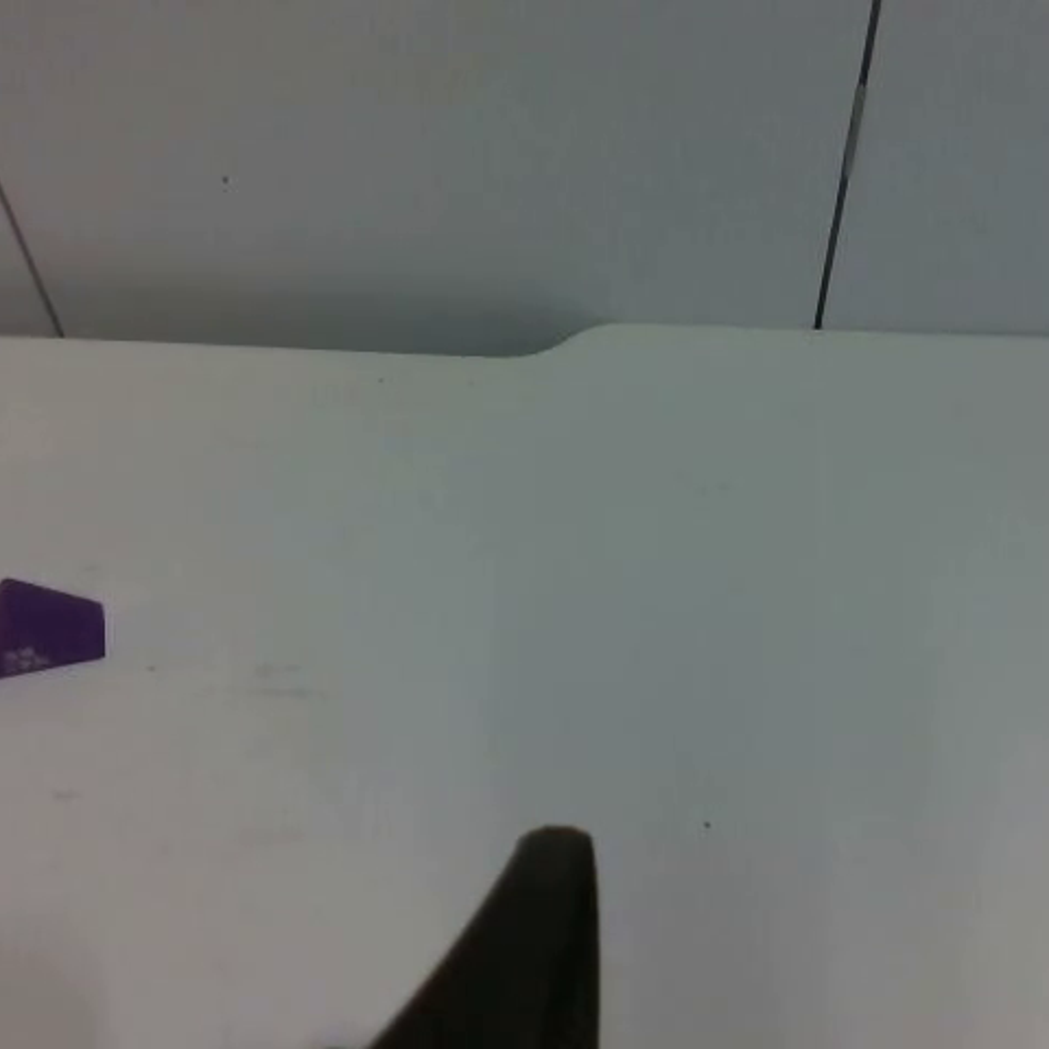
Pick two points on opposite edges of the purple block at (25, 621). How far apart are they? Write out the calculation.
Actual span ≈ 3.8 cm
Opposite edges: (18, 582), (35, 669)
Apparent span = √((35 − 18)² + (669 − 582)²) = 89 px
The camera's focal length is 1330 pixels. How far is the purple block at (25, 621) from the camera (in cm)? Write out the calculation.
Depth = focal length × actual span ÷ apparent span = 1330 × 3.8 ÷ 89 = 56.8 cm
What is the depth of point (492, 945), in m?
0.092
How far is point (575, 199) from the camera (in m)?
0.648
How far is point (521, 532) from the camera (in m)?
0.624
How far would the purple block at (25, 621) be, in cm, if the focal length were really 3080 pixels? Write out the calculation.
Depth = focal length × actual span ÷ apparent span = 3080 × 3.8 ÷ 89 = 131.5 cm
